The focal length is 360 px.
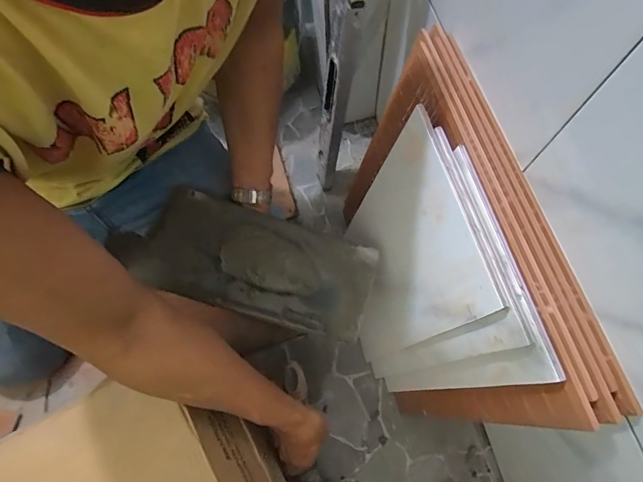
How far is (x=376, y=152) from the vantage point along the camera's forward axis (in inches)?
21.91

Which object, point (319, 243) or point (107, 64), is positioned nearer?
point (107, 64)

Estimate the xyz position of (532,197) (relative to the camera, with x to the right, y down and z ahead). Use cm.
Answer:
(19.7, -4.1, 32.6)

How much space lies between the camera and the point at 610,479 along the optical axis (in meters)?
0.315

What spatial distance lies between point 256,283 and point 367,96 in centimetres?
54.2

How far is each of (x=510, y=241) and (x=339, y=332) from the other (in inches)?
8.75

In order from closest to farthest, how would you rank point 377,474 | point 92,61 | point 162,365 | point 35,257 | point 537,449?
1. point 92,61
2. point 35,257
3. point 162,365
4. point 537,449
5. point 377,474

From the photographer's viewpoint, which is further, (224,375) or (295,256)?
(295,256)

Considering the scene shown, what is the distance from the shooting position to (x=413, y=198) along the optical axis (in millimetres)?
413

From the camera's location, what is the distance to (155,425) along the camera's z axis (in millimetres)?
401

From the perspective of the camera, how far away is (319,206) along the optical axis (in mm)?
786

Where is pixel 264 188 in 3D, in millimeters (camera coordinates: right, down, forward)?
(-80, -74, 517)

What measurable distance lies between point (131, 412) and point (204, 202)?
0.266m

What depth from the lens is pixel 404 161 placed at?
419 mm

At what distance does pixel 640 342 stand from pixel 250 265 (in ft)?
1.263

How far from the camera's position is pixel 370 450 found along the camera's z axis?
0.610 m

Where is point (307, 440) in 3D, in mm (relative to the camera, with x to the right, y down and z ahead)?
(-17, 266, 483)

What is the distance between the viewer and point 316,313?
17.61 inches

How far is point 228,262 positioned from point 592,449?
43.4cm

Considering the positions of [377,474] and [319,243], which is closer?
[319,243]

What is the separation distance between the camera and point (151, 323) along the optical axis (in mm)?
339

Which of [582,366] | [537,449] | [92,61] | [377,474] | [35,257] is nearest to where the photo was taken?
[92,61]

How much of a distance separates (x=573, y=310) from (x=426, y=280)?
5.92 inches
